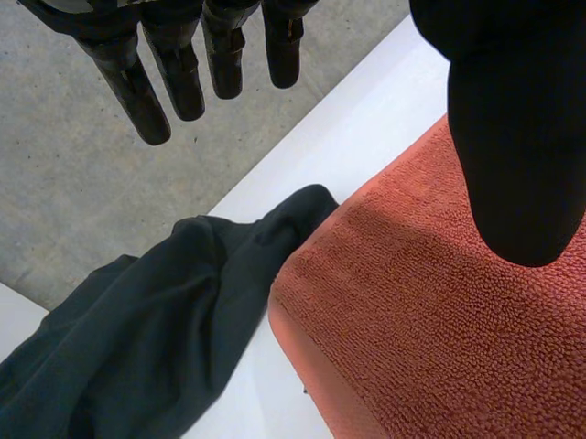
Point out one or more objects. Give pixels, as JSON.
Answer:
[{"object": "towel", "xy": [439, 339]}]

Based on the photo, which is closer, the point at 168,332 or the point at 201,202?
the point at 168,332

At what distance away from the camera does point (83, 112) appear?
51.8 centimetres

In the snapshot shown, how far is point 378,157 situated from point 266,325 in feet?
0.561

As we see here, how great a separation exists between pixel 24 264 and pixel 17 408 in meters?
0.445

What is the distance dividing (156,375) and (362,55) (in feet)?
1.961

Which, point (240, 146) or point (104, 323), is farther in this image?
point (240, 146)

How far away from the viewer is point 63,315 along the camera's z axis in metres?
0.282

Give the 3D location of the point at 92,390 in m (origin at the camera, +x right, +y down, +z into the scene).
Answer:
(-0.117, 0.098, 0.206)

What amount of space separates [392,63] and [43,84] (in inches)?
18.94

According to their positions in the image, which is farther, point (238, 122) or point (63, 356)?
point (238, 122)

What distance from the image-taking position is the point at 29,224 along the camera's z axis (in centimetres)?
53.4

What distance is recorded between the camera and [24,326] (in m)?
0.503

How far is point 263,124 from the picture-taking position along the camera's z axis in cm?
60.6

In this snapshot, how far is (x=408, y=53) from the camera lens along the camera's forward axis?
1.523 ft

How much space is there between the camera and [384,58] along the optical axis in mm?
530

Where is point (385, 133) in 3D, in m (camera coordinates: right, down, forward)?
(0.086, -0.085, 0.340)

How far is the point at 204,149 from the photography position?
23.08 inches
